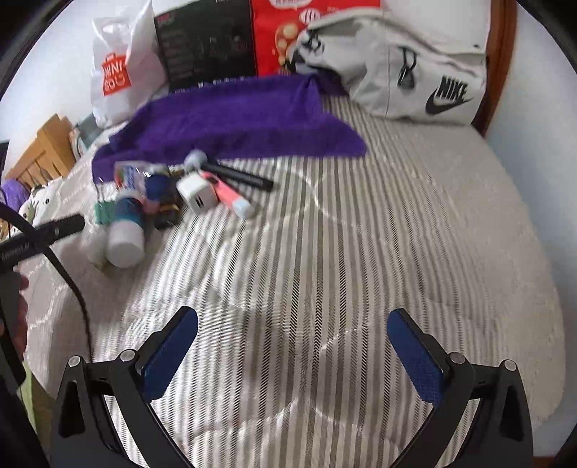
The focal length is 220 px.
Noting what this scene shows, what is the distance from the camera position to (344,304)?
0.140 m

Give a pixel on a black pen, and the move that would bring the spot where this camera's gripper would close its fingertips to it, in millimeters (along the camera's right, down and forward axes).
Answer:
(240,176), offset (-50, -102, 68)

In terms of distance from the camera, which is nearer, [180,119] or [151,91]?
[180,119]

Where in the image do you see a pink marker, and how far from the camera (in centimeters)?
[225,193], 18.4 centimeters

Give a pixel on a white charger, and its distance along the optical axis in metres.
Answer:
(197, 193), 0.174 metres

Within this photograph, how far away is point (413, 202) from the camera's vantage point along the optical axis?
0.185 meters

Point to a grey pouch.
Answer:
(415, 68)

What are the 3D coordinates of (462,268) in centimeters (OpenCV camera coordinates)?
(14.5, 1.9, 14.9)

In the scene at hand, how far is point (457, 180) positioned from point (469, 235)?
0.082 m

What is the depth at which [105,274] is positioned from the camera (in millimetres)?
157

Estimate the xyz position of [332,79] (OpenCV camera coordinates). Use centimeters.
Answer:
(6.5, -27.5, 28.6)

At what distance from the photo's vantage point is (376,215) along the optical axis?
0.585 ft

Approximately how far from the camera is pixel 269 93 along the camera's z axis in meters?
0.311

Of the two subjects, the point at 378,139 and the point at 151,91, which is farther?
the point at 151,91

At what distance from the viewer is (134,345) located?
0.410ft

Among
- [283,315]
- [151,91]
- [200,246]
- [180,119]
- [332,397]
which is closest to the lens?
[332,397]

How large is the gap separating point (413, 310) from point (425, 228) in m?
0.077

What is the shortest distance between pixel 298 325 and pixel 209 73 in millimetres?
494

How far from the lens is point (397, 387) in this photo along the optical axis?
108mm

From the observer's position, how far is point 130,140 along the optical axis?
10.79 inches

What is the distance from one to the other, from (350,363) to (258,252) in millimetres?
100
